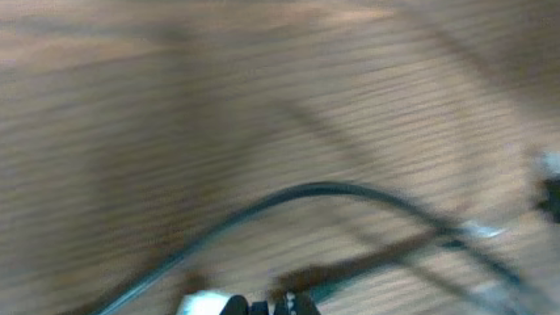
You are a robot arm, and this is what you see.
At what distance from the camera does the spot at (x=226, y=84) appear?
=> 0.182 meters
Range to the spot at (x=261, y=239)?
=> 0.171 meters
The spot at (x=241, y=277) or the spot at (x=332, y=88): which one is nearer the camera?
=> The spot at (x=241, y=277)
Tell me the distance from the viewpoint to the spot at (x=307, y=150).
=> 0.185 meters
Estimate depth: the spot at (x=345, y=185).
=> 0.185 meters
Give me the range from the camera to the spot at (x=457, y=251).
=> 0.192 meters
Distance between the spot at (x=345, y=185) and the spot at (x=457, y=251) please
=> 0.060 meters
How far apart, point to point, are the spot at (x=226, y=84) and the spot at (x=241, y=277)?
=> 0.080 meters
